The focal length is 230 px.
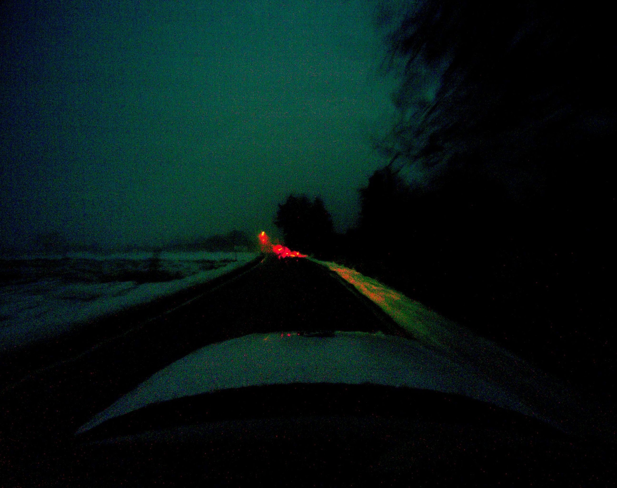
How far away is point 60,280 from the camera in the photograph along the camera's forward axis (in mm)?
10687

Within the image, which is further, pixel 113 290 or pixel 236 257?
pixel 236 257

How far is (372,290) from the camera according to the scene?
721cm

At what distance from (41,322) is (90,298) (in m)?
2.22

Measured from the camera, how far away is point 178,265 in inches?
721

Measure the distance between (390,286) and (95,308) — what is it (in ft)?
27.6

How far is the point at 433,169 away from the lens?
3493 millimetres

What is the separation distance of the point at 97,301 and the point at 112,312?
1.97 metres

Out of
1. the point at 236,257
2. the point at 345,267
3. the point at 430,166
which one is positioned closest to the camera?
the point at 430,166

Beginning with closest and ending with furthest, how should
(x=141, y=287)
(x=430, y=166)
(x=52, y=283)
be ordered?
(x=430, y=166)
(x=141, y=287)
(x=52, y=283)

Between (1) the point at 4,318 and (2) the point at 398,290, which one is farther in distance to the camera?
(2) the point at 398,290

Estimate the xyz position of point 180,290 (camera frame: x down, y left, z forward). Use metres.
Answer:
(1.60, 4.47, 7.80)

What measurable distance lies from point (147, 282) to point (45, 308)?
3753mm

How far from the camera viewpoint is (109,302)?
6.29 metres

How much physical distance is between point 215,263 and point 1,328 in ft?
53.0

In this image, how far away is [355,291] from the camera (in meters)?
7.38

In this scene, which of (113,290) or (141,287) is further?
(141,287)

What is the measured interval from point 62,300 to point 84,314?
2.28 metres

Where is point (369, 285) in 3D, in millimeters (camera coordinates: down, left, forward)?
(1498, -2004, 8150)

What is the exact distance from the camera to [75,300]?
6.39m

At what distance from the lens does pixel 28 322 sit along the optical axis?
457 cm

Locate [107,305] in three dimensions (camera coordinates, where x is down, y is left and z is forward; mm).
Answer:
(1551, 5142, 5772)

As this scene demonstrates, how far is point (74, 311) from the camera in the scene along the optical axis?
17.3 feet
